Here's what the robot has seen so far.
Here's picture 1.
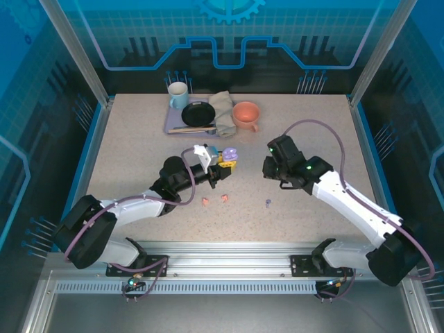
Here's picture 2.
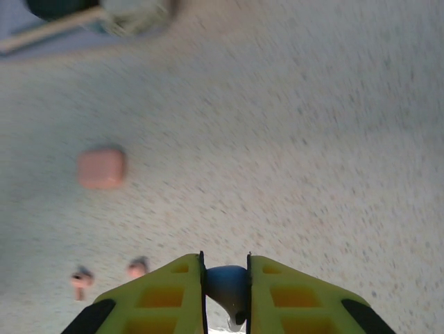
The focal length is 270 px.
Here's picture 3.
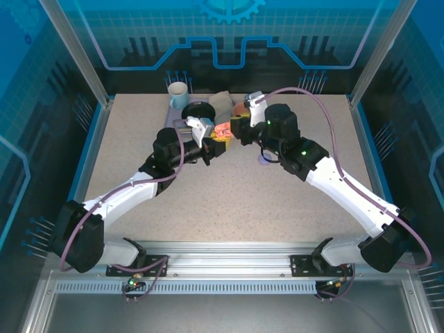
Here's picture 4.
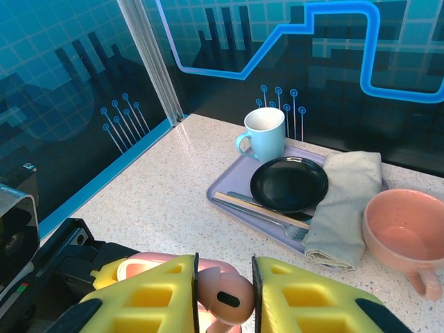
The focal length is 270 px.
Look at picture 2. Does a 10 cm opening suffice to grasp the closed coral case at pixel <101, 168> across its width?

Yes

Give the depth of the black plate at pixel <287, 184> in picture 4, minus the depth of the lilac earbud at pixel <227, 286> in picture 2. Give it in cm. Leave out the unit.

46.0

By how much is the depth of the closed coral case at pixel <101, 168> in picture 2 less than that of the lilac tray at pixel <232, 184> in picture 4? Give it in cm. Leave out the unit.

28.8

